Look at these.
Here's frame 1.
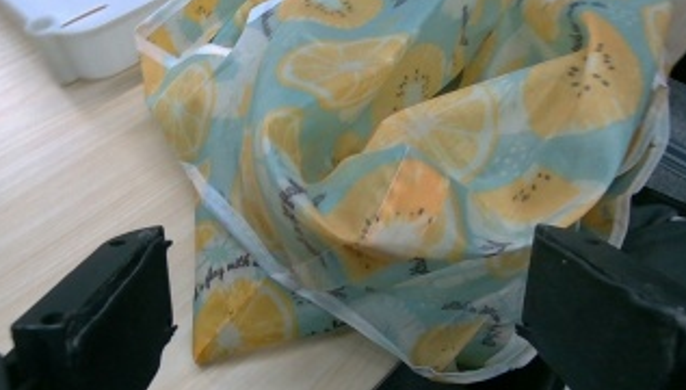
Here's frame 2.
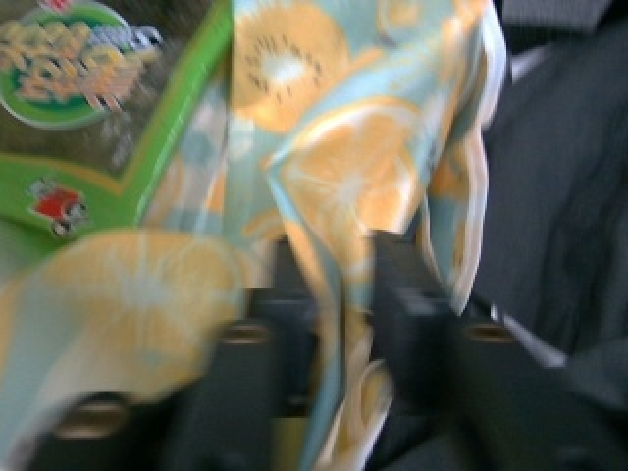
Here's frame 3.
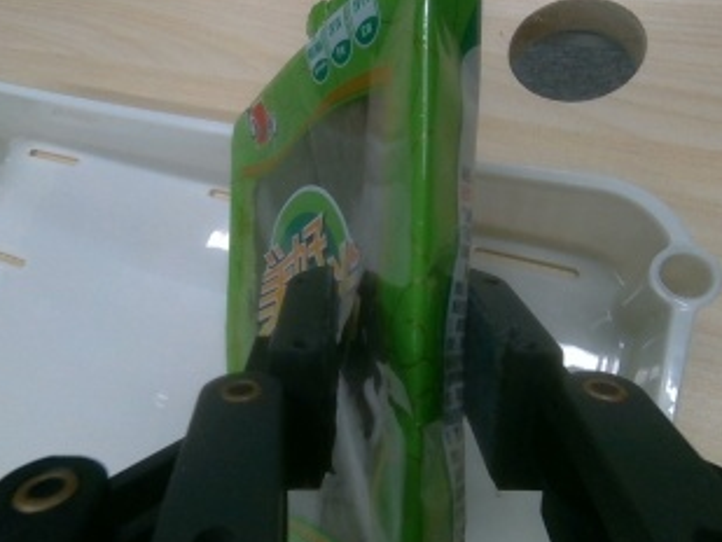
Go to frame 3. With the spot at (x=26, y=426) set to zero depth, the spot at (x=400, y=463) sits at -130 mm.
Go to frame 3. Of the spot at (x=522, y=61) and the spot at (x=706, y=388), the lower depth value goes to the spot at (x=706, y=388).
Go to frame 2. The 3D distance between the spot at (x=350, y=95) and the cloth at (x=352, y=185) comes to 32 mm.
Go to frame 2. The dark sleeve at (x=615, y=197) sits 204 mm from the camera.
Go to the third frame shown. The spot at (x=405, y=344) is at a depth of 79 mm.
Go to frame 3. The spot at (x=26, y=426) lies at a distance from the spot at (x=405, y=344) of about 205 mm.
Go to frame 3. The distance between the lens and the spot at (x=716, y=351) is 158 mm.
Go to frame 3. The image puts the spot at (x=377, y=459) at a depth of 83 mm.
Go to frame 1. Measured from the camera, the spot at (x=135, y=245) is 86 mm away.
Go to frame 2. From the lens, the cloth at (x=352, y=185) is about 122 mm away.
